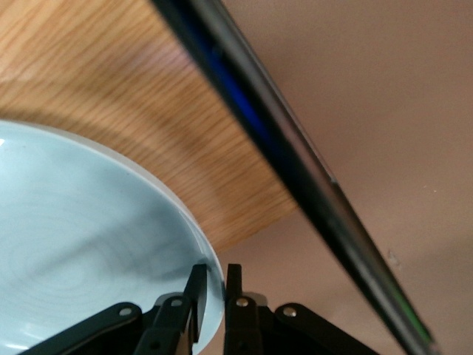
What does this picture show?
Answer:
A black gripper is at the rim of a pale blue plate on a wood-grain surface, with a dark shiny bar running diagonally across the view.
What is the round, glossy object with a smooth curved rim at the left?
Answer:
A plate or shallow dish
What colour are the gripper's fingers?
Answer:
Black
how far left-right is the pale blue plate at [89, 244] relative to the hand
Reply in plain English.
Answer:
Should be 0.069 m left.
